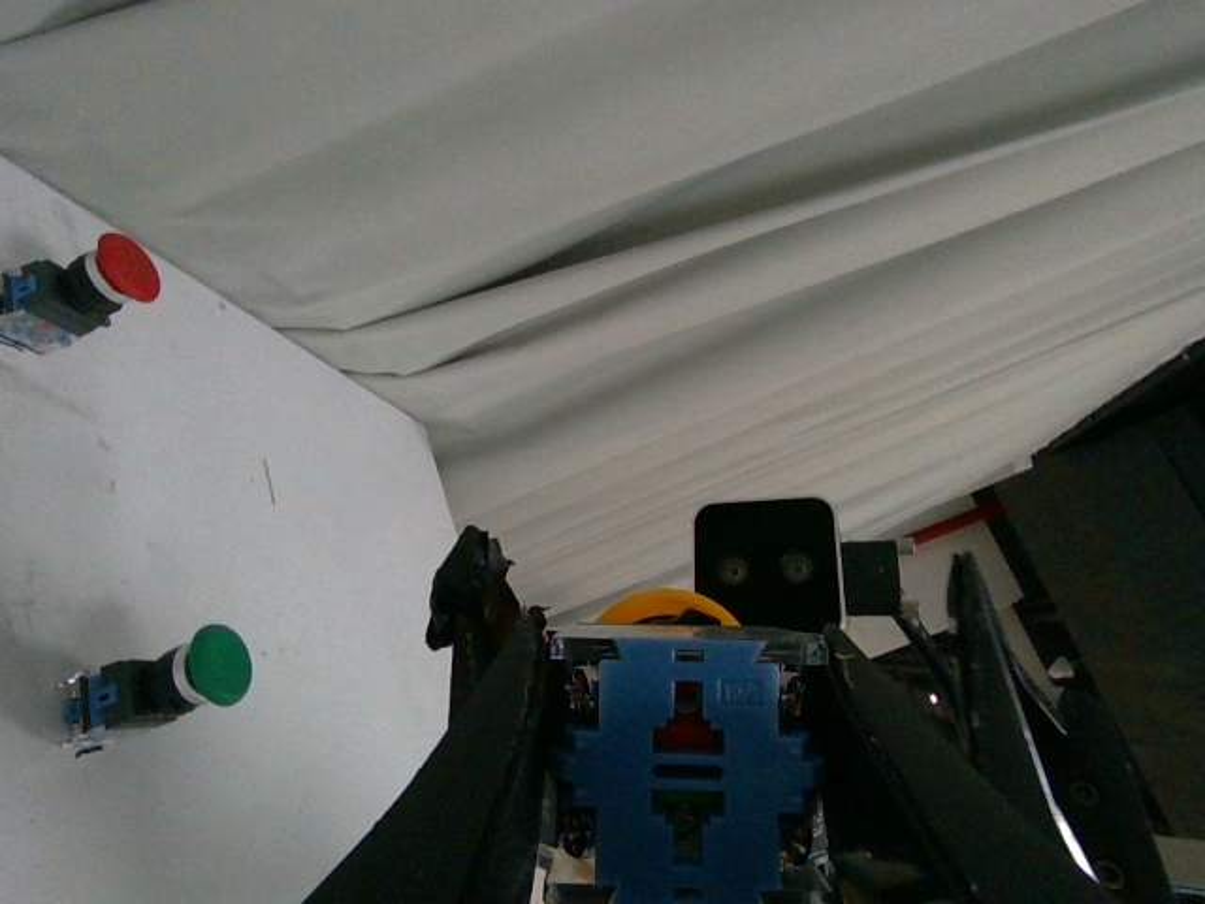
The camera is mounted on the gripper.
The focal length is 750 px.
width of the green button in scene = 1.2 inches
